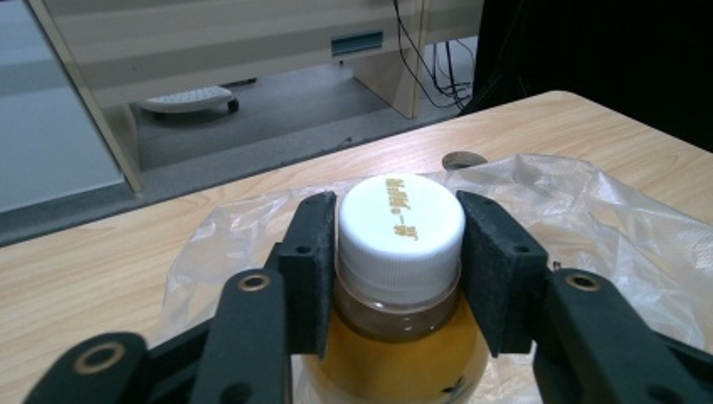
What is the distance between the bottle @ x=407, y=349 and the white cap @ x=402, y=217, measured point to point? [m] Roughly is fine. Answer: 0.03
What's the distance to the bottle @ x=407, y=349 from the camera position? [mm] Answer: 84
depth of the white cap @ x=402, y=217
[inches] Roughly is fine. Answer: 3
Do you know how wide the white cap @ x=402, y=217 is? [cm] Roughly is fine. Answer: 3
